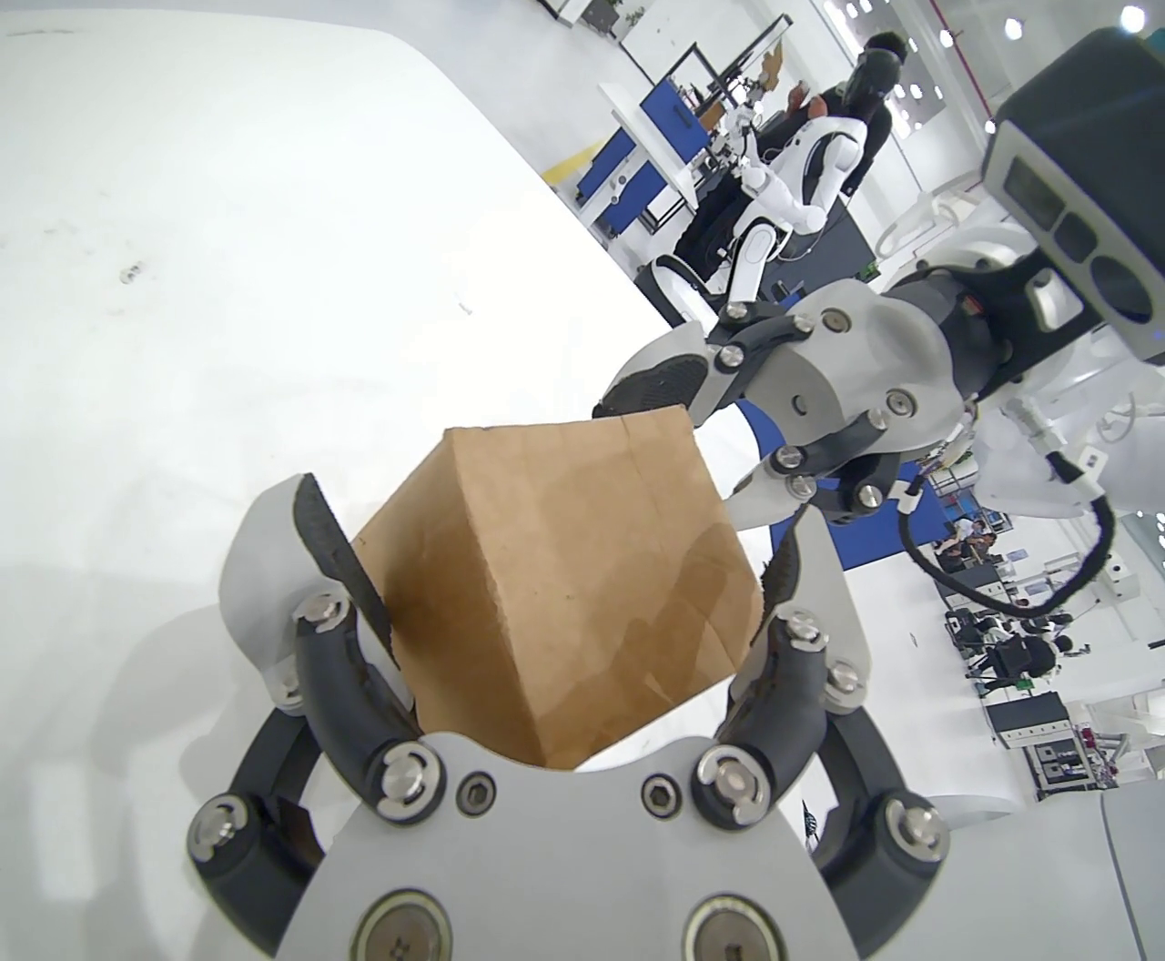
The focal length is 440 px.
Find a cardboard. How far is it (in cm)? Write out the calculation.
Position in the image: (564, 581)
Endpoints: (503, 427), (620, 738)
Apparent span = √((620 − 503)² + (738 − 427)²) = 332 px
Real span ≈ 7.6 cm
Distance = focal length × real span / apparent span = 440 × 7.6 / 332 = 10.1 cm
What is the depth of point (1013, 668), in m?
4.09
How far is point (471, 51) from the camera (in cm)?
261.3
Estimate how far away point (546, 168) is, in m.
2.56
